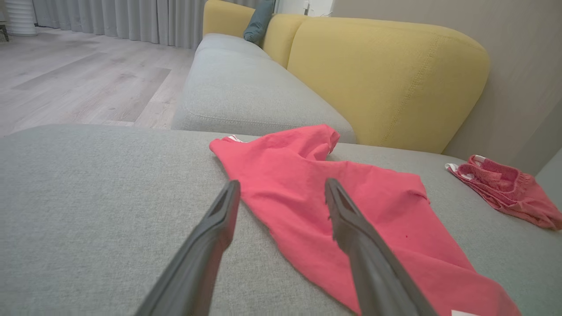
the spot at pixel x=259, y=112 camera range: 60.3 centimetres
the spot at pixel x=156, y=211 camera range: 21.5 centimetres
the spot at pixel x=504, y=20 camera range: 61.4 centimetres
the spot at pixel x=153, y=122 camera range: 112.2 centimetres
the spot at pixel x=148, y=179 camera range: 25.1 centimetres
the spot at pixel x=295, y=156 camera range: 26.1 centimetres
